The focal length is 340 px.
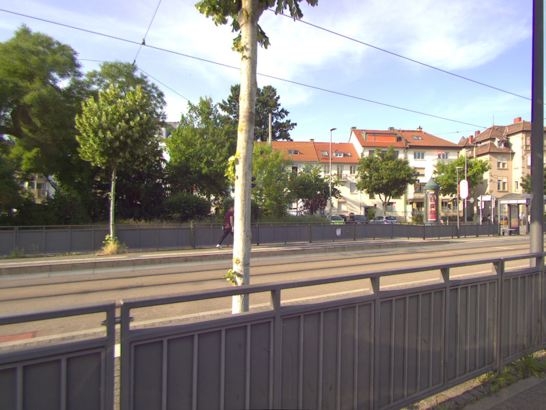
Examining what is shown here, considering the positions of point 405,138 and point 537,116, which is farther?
point 405,138

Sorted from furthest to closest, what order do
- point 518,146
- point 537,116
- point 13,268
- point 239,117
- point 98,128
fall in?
point 518,146
point 98,128
point 13,268
point 537,116
point 239,117

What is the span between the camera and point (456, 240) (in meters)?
17.5

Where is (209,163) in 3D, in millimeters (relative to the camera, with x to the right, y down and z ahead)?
(-5968, -3744, 31586)

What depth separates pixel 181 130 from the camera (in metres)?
32.5

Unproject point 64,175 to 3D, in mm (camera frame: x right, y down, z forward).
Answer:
(-12671, -1693, 20562)

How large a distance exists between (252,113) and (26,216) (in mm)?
22235

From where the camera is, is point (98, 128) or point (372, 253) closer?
point (98, 128)

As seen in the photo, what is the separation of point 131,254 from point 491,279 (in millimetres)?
9311

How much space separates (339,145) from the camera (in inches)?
2411

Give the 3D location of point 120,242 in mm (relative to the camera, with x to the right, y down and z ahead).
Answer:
(-5408, 1281, 11969)

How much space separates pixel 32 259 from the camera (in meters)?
9.25

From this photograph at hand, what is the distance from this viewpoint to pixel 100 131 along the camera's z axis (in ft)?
36.6

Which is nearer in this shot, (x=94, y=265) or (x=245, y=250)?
(x=94, y=265)

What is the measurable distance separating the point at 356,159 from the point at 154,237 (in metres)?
40.2

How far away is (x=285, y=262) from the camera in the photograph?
1084cm

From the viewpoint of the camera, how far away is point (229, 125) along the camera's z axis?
2.05 m

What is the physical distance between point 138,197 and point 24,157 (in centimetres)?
717

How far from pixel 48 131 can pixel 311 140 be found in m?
47.9

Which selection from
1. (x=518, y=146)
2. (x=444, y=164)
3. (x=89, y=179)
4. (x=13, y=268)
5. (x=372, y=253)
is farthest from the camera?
(x=518, y=146)

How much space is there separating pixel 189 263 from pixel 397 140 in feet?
185

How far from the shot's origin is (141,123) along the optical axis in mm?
11862

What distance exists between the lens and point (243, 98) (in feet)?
6.92
